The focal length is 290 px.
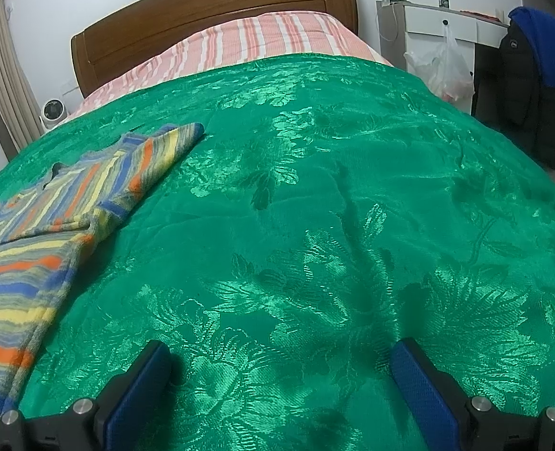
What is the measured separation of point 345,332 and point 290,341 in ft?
0.075

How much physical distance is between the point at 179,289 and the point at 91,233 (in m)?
0.096

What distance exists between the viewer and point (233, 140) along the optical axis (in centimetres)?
28.0

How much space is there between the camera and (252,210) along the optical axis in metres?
0.179

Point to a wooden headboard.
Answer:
[218,1]

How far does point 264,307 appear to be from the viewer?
125 mm

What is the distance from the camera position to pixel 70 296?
0.486 ft

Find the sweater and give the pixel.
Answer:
[2,283]

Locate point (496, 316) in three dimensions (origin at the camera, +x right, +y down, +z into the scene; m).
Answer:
(0.100, 0.037, 0.102)

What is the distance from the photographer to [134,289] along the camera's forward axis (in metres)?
0.145

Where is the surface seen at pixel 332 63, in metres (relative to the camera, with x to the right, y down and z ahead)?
(0.130, -0.397, 0.631)

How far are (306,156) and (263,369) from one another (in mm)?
165

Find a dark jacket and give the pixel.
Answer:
[529,81]

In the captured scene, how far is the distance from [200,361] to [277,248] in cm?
6.6

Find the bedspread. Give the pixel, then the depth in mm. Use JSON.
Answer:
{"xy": [323, 219], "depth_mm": 161}

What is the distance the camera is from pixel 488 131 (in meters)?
0.269

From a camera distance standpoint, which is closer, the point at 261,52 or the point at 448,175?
the point at 448,175

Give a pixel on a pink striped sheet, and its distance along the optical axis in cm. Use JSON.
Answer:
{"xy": [255, 36], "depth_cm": 118.5}

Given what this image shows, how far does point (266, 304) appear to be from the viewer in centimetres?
12.6

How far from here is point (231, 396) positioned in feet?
0.319

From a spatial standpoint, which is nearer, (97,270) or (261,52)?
(97,270)

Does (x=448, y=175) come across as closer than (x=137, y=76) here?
Yes
